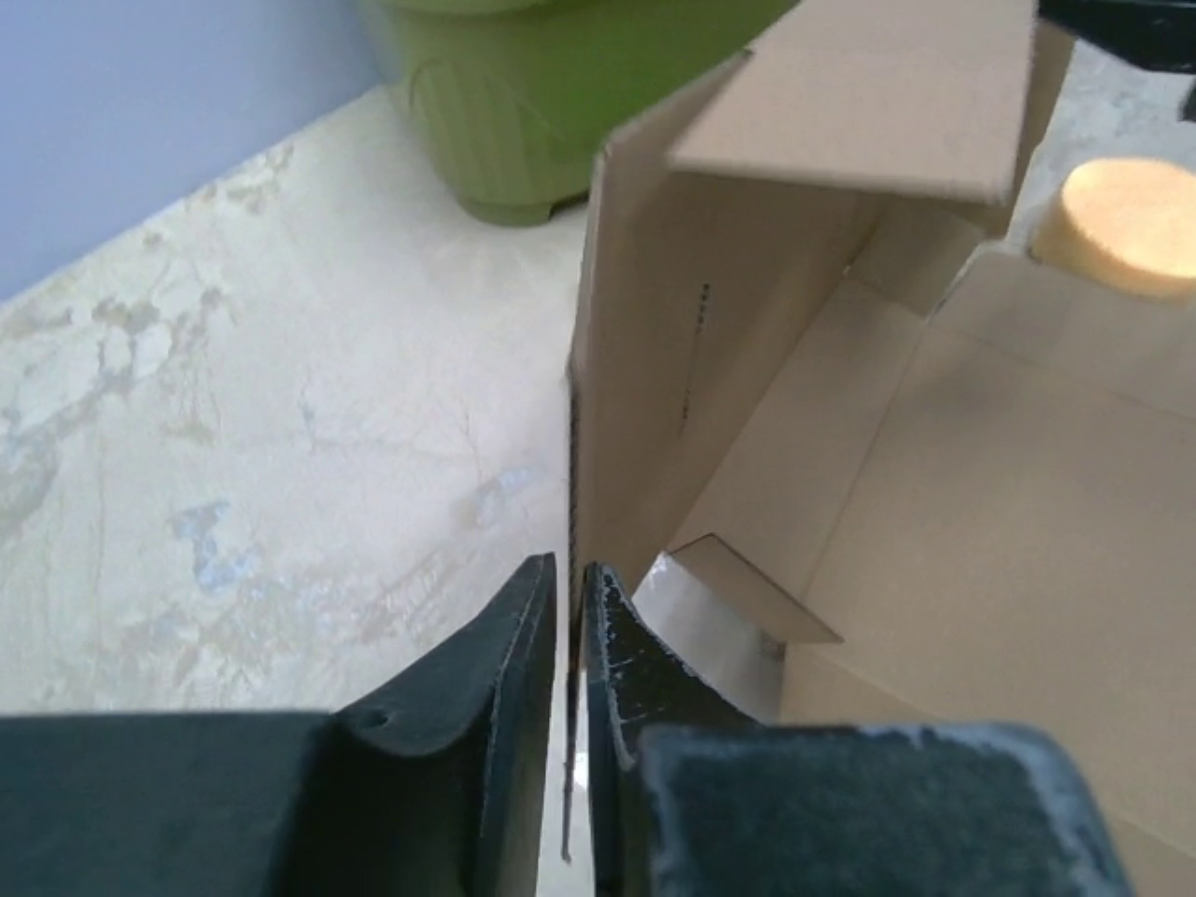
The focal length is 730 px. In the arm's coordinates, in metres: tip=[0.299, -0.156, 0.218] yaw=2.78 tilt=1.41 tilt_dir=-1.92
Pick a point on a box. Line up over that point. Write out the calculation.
Box: pixel (924, 466)
Going straight down, the gripper lands at: (620, 759)
Error right in the picture ≈ 0.166 m
Error up in the picture ≈ 0.147 m
Picture right, in the arm's axes = (cos(yaw), sin(yaw)) = (cos(2.78), sin(2.78)) = (-0.935, 0.354)
Picture up, in the arm's axes = (-sin(yaw), cos(yaw)) = (-0.354, -0.935)
Move = error right * picture right + error up * picture up = 0.166 * (-0.935, 0.354) + 0.147 * (-0.354, -0.935) = (-0.207, -0.079) m
Goal = tip + move = (0.299, -0.156) + (-0.207, -0.079) = (0.092, -0.235) m
Length of the move = sqrt((-0.207)^2 + (-0.079)^2) = 0.222 m
Lined up before the move (within 0.02 m)? 0.222 >= 0.02, so no
